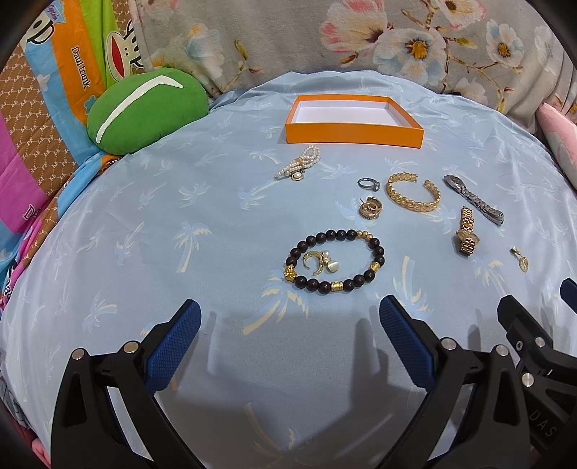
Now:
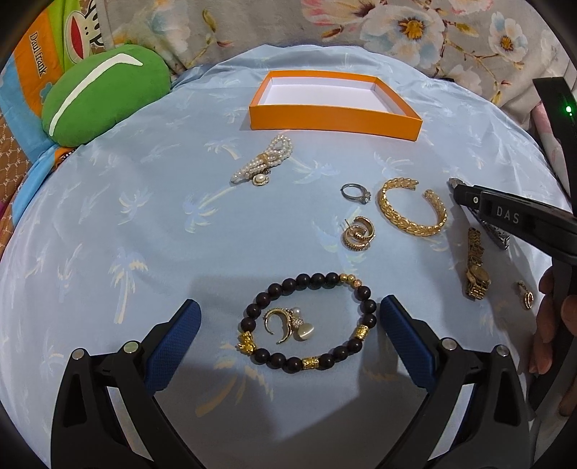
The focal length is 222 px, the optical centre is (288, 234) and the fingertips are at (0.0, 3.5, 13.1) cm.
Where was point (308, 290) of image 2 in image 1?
[335, 241]
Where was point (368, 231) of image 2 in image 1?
[378, 206]
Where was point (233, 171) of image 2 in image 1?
[276, 171]
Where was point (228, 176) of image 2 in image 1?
[272, 174]
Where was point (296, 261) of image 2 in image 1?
[325, 224]
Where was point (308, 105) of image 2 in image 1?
[331, 122]
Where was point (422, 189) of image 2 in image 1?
[422, 180]
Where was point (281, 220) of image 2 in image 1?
[314, 201]
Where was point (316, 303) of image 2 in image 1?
[341, 248]
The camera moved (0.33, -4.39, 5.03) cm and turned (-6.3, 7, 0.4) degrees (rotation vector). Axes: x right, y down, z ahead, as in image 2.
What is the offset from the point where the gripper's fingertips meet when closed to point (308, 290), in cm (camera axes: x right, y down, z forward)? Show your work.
Same point in image 1: (335, 241)
Lens distortion: small
With the camera's turn undone = (335, 241) rotated by (6.3, -7, -0.4) degrees = (307, 216)
Parallax in y = 216 − 290 = -74 px
Pixels from centre = 216 − 234 = -18 px
Depth = (focal length × move down − pixels from centre × move ahead) ÷ parallax = (222 × (-4.39) − (-18) × 5.03) ÷ (-74) = (-974.58 − (-90.54)) ÷ (-74) = -884.04 ÷ (-74) = 11.9 cm
Right of the camera = (x − centre x) × depth ÷ focal length = (308 − 288) × 11.9 ÷ 222 = 1.1 cm
Down from the camera = (y − centre y) × depth ÷ focal length = (290 − 234) × 11.9 ÷ 222 = 3.0 cm
Offset = (right, down, depth) − fingertips = (1.1, 3.0, 11.9) − (0.0, 3.5, 13.1) = (1.1, -0.5, -1.2) cm
Between the fingers? yes
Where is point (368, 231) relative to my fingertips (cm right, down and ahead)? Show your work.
Same point in image 1: (378, 206)
Lens distortion: small
With the camera's turn undone = (378, 206) rotated by (6.3, -7, -0.4) degrees = (349, 182)
Parallax in y = 182 − 231 = -49 px
Pixels from centre = 182 − 234 = -52 px
Depth = (focal length × move down − pixels from centre × move ahead) ÷ parallax = (222 × (-4.39) − (-52) × 5.03) ÷ (-49) = (-974.58 − (-261.56)) ÷ (-49) = -713.02 ÷ (-49) = 14.6 cm
Right of the camera ≈ 5.5 cm
Down from the camera ≈ -0.2 cm
Offset = (right, down, depth) − fingertips = (5.5, -0.2, 14.6) − (0.0, 3.5, 13.1) = (5.5, -3.7, 1.5) cm
Between the fingers? no
